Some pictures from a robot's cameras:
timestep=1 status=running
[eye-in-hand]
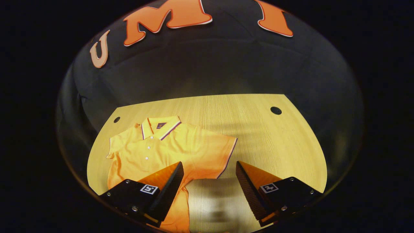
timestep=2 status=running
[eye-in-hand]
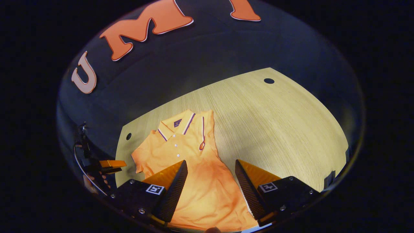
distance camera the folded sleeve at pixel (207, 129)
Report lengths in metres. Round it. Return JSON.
{"answer_m": 0.32}
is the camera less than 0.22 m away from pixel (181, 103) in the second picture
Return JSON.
{"answer": false}
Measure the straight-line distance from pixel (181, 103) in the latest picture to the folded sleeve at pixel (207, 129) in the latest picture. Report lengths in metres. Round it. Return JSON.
{"answer_m": 0.24}
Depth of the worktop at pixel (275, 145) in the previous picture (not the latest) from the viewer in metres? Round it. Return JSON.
{"answer_m": 0.25}
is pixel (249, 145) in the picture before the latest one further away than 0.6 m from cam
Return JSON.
{"answer": false}
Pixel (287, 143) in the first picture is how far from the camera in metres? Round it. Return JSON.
{"answer_m": 0.25}
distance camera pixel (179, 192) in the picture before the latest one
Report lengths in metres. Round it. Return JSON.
{"answer_m": 0.18}
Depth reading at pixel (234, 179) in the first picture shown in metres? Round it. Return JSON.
{"answer_m": 0.21}
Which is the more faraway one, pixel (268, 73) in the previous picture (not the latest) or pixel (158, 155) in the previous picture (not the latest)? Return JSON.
{"answer": "pixel (268, 73) in the previous picture (not the latest)"}
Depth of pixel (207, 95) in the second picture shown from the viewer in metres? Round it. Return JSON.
{"answer_m": 0.47}
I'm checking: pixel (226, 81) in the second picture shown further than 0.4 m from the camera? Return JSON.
{"answer": true}
